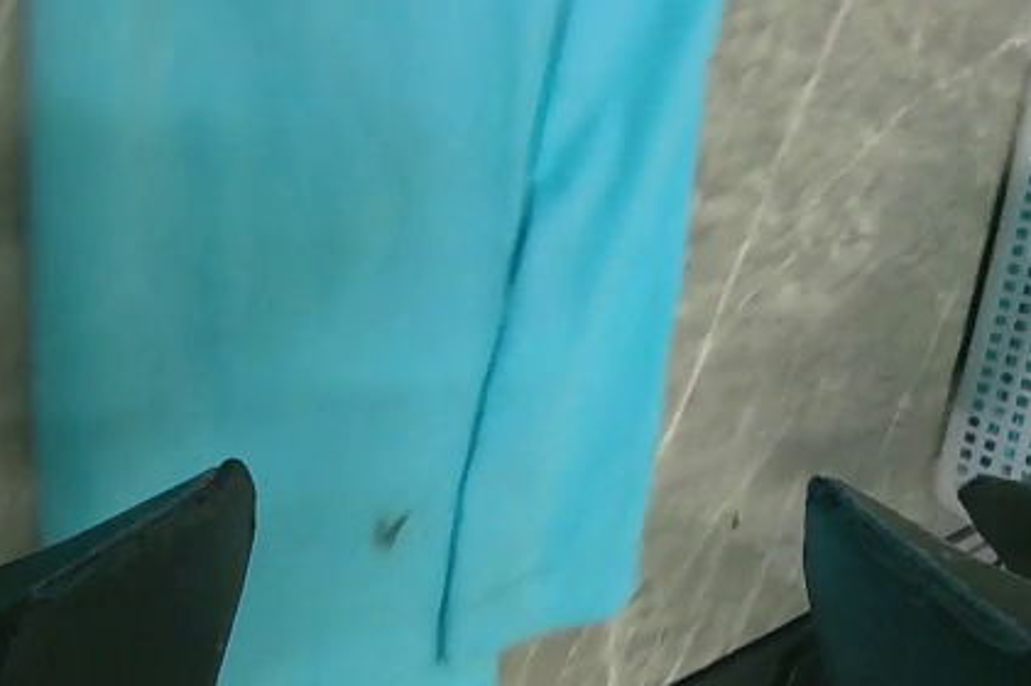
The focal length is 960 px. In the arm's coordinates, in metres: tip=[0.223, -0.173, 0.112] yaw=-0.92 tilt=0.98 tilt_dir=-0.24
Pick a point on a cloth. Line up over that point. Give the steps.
Cloth: at (373, 42)
Going straight down, the gripper lands at: (200, 360)
Gap right in the picture ≈ 0.052 m
Gap up in the picture ≈ 0.066 m
Picture right, in the arm's axes = (cos(yaw), sin(yaw)) = (cos(-0.92), sin(-0.92)) = (0.606, -0.796)
Picture up, in the arm's axes = (-sin(yaw), cos(yaw)) = (0.796, 0.606)
Move = gap right × picture right + gap up × picture up = 0.052 × (0.606, -0.796) + 0.066 × (0.796, 0.606) = (0.084, -0.001) m
Goal = tip + move = (0.223, -0.173) + (0.084, -0.001) = (0.307, -0.174) m
Distance to move = √(0.084² + (-0.001)²) = 0.084 m
Lined up before moving (within 0.02 m)? 0.084 ≥ 0.02, so no
